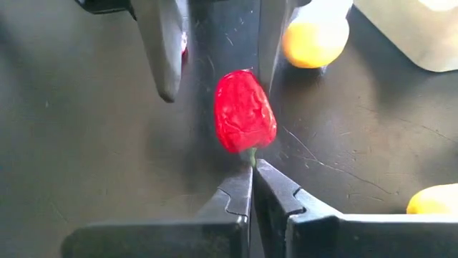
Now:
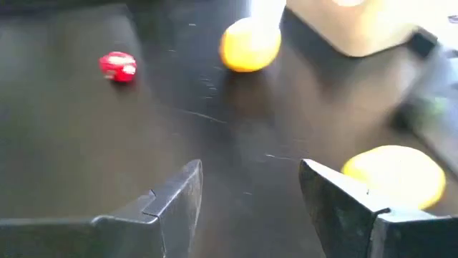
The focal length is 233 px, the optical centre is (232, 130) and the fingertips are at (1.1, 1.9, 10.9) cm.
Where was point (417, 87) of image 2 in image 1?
out of view
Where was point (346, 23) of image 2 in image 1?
[428, 30]
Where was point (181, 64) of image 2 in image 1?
[235, 50]
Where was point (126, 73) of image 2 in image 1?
[179, 48]
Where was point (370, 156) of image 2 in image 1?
[447, 190]
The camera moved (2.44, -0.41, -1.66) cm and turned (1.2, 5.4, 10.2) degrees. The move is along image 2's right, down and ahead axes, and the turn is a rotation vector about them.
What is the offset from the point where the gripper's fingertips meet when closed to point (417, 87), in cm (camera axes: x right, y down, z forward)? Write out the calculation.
In image 1: out of view, so can't triangulate
Depth ≈ 23.7 cm
Right of the camera ≈ 19.0 cm
Down from the camera ≈ -4.4 cm
Offset = (right, down, depth) - fingertips = (19.0, -4.4, 23.7) - (1.1, 1.9, 10.9) = (17.9, -6.3, 12.8) cm
If I closed now, would that point be between the fingertips? no
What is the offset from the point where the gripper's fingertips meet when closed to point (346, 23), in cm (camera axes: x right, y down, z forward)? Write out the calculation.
In image 1: (428, 30)
Lens distortion: small
Without the rotation = (428, 30) rotated by (-1.2, -5.4, -10.2) degrees = (373, 13)
Disparity in x = 373 - 346 = 27 px
Pixels from centre = 373 - 232 = 141 px
Depth = (focal length × move right - pixels from centre × move ahead) / disparity = (233 × 2.44 - 141 × (-1.66)) / 27 = (568.52 - (-234.06)) / 27 = 802.58 / 27 = 29.7 cm
Right of the camera ≈ 14.7 cm
Down from the camera ≈ -13.7 cm
Offset = (right, down, depth) - fingertips = (14.7, -13.7, 29.7) - (1.1, 1.9, 10.9) = (13.6, -15.6, 18.8) cm
If I closed now, would that point be between the fingertips? no
